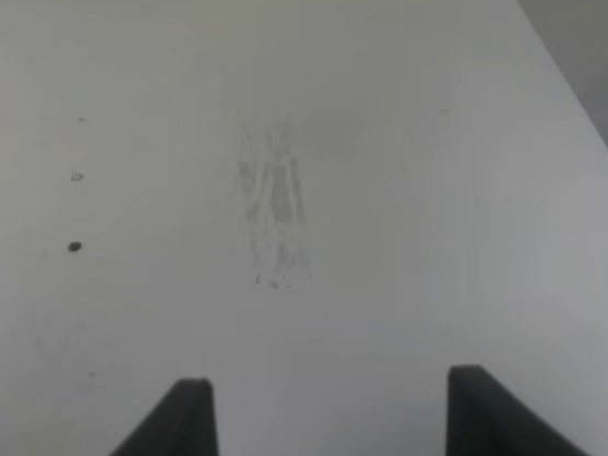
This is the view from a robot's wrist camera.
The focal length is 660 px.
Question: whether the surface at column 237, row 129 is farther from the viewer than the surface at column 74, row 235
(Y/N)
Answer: Y

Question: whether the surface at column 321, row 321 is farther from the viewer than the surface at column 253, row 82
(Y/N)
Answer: N

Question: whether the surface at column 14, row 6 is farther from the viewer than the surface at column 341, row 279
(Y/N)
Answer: Y

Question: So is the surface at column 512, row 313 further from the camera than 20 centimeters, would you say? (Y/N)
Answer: Y

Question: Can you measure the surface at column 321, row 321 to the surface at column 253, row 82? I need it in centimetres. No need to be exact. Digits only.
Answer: 25

